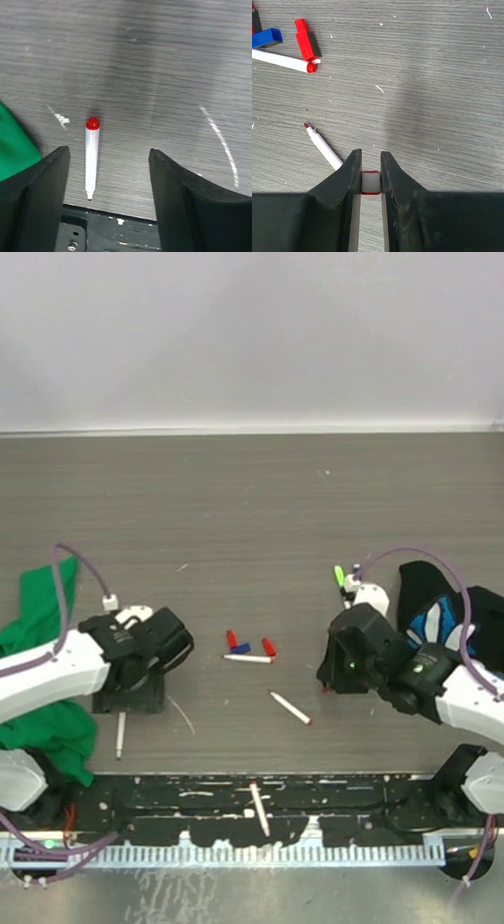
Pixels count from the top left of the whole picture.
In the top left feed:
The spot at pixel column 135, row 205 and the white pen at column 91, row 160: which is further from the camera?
the spot at pixel column 135, row 205
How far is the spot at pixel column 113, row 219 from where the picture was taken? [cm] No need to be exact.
22 centimetres
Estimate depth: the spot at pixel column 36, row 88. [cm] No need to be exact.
15 centimetres
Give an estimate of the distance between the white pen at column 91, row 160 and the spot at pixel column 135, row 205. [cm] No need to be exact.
7 centimetres
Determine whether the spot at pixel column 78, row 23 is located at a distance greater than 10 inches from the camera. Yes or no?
no
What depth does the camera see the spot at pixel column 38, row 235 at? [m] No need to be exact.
0.08 metres
